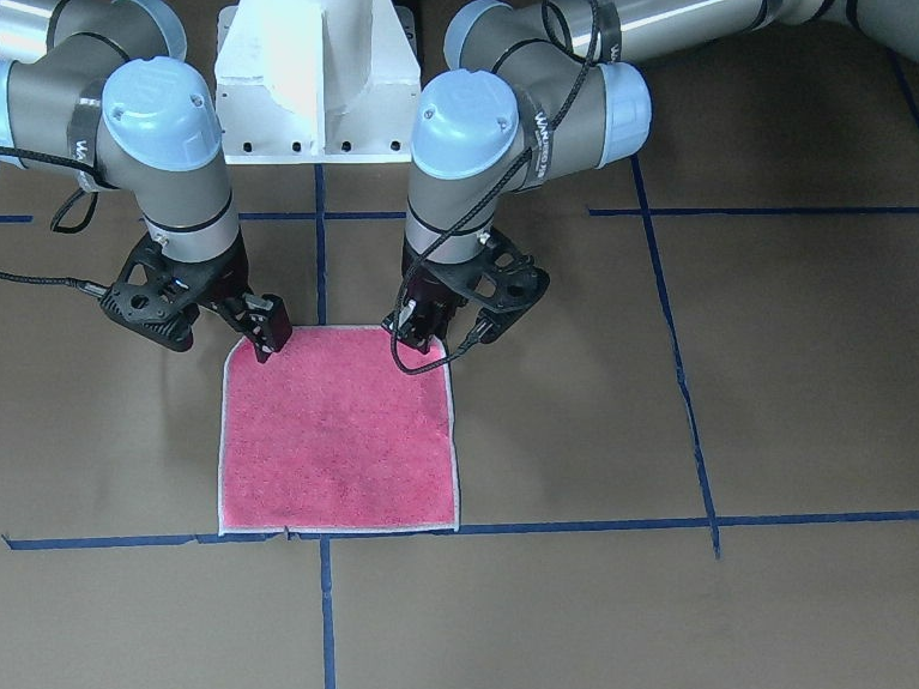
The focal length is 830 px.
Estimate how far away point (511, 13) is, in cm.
72.8
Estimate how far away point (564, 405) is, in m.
0.91
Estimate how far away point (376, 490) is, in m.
0.85
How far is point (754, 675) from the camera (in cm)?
79.2
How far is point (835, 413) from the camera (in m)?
0.92
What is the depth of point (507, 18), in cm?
72.4
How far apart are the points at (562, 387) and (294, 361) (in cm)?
29.6
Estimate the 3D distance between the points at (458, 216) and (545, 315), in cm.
31.5
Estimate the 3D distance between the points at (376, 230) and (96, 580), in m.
0.51
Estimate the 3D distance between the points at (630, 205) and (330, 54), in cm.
40.3
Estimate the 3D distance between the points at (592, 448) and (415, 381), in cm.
20.2
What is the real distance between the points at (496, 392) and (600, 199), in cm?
30.1
